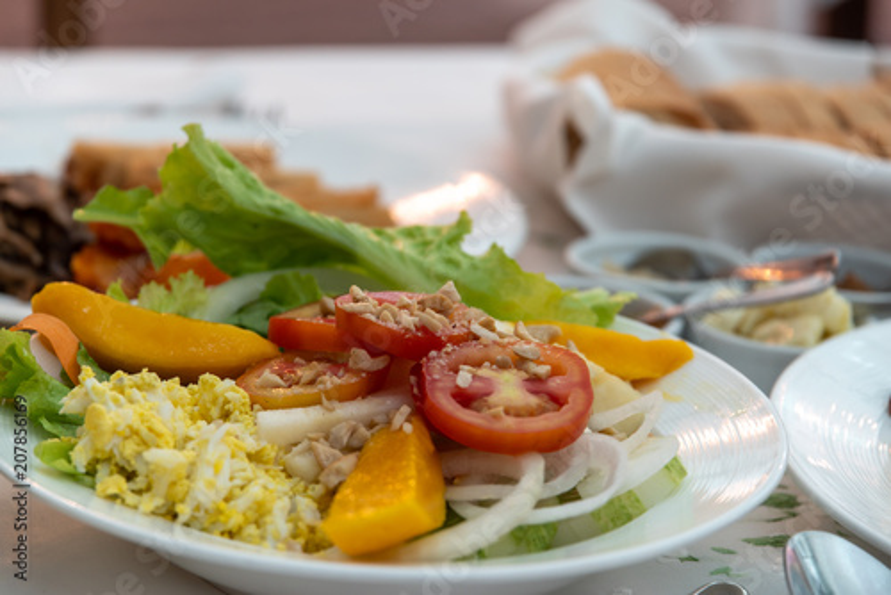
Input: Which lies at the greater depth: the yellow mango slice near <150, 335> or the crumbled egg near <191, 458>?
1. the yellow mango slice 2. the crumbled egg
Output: 1
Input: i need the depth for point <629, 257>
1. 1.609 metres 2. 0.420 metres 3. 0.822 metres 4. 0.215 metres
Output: 3
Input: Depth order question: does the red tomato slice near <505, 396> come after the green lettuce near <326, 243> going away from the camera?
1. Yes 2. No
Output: 2
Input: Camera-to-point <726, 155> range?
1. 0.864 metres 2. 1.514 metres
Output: 1
